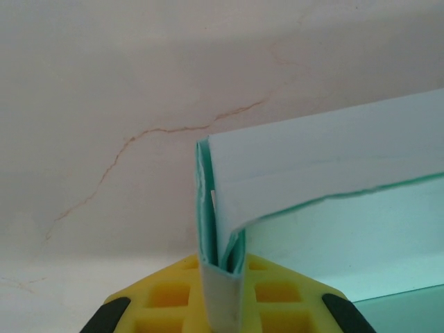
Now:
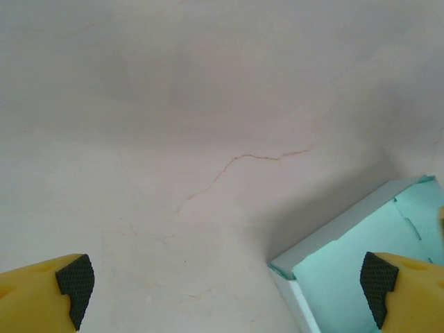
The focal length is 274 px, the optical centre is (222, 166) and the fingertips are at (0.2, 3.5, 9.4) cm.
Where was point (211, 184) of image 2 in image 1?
[96, 187]
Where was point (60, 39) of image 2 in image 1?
out of view
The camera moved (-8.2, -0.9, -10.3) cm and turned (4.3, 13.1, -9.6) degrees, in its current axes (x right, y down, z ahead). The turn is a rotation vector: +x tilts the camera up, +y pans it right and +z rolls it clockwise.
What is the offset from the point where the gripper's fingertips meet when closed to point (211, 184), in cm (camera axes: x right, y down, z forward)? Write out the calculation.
Match in image 1: (96, 187)
Lens distortion: small
Corrected for the turn = (96, 187) rotated by (-4.3, -13.1, 9.6) degrees = (5, 182)
Disparity in x = 5 - 211 = -206 px
Pixels from centre = 5 - 222 = -217 px
Depth = (focal length * move right - pixels from centre * move ahead) / disparity = (274 * (-8.2) - (-217) * (-10.3)) / (-206) = (-2246.8 - 2235.1) / (-206) = -4481.9 / (-206) = 21.8 cm
Right of the camera = (x - centre x) * depth / focal length = (211 - 222) * 21.8 / 274 = -0.9 cm
Down from the camera = (y - centre y) * depth / focal length = (184 - 166) * 21.8 / 274 = 1.4 cm
Offset = (right, down, depth) - fingertips = (-0.9, 1.4, 21.8) - (0.2, 3.5, 9.4) = (-1.1, -2.1, 12.4) cm
Would closing now pinch that exact spot? no
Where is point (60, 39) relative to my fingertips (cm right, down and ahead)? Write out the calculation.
Match in image 1: out of view, so can't triangulate
Depth: about 20.7 cm
Right of the camera: about -12.5 cm
Down from the camera: about -9.7 cm
Offset = (right, down, depth) - fingertips = (-12.5, -9.7, 20.7) - (0.2, 3.5, 9.4) = (-12.7, -13.2, 11.3) cm
Would closing now pinch that exact spot? no
